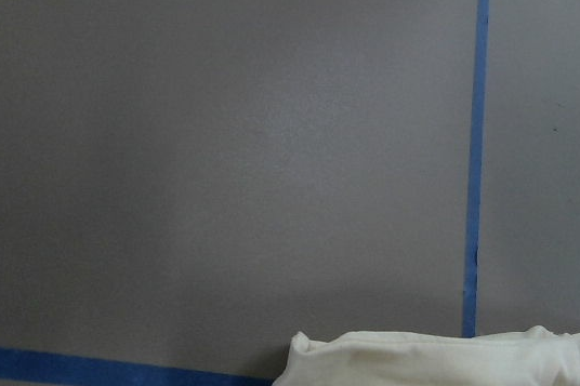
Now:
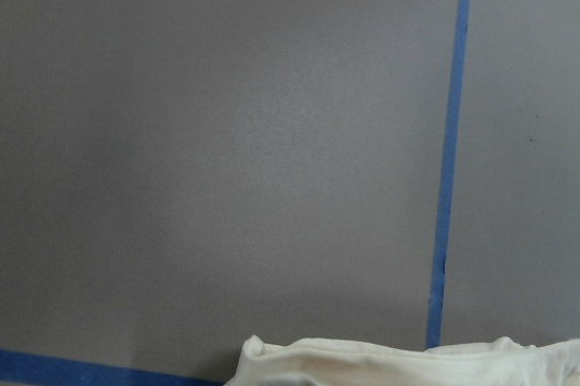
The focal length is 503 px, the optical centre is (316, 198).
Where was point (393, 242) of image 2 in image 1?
[426, 236]
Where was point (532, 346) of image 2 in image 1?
[566, 334]
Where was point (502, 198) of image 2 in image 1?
[530, 188]
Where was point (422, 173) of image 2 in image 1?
[451, 166]
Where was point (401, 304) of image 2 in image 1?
[437, 297]
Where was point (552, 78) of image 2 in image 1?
[572, 66]
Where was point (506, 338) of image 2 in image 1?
[540, 327]
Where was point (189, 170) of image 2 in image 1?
[227, 171]
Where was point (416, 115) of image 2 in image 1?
[441, 108]
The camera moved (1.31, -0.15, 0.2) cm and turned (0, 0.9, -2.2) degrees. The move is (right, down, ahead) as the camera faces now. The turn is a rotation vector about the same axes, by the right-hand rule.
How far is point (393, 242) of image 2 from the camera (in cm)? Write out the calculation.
In image 1: (426, 236)
Lens distortion: small
Without the rotation = (426, 236) rotated by (0, -0.9, 2.2) degrees = (416, 240)
Shift in x = 416 - 393 = 23 px
Pixels from centre = 416 - 316 = 100 px
Depth = (focal length · move right - pixels from centre · move ahead) / shift = (503 · 1.31 - 100 · 0.2) / 23 = (658.93 - 20) / 23 = 638.93 / 23 = 27.8 cm
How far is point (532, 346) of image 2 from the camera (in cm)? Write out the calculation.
In image 1: (566, 334)
Lens distortion: small
Without the rotation = (566, 334) rotated by (0, -0.9, 2.2) degrees = (551, 342)
Shift in x = 551 - 532 = 19 px
Pixels from centre = 551 - 316 = 235 px
Depth = (focal length · move right - pixels from centre · move ahead) / shift = (503 · 1.31 - 235 · 0.2) / 19 = (658.93 - 47) / 19 = 611.93 / 19 = 32.2 cm
